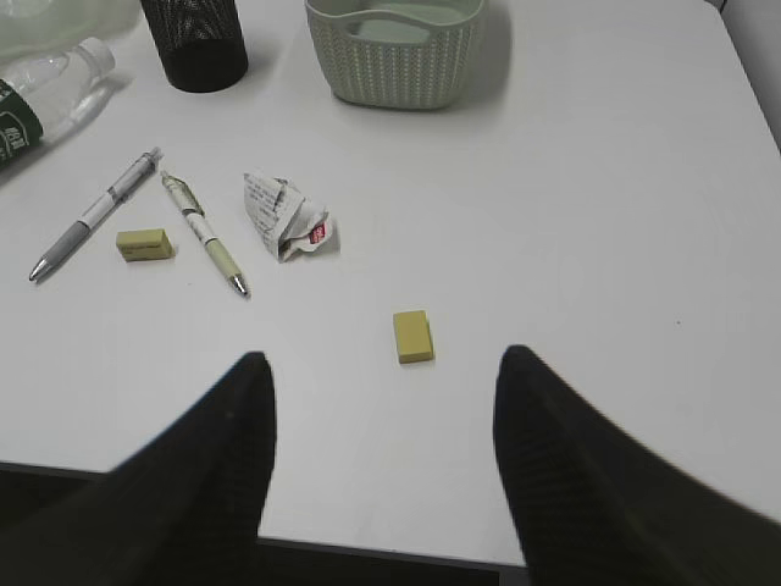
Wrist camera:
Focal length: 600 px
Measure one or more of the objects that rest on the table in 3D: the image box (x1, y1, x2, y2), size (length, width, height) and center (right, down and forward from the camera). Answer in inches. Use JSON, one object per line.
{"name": "yellow rectangular block", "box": [116, 228, 175, 262], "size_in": [1.3, 0.5, 0.8], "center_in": [-6.8, -1.3, 16.9]}

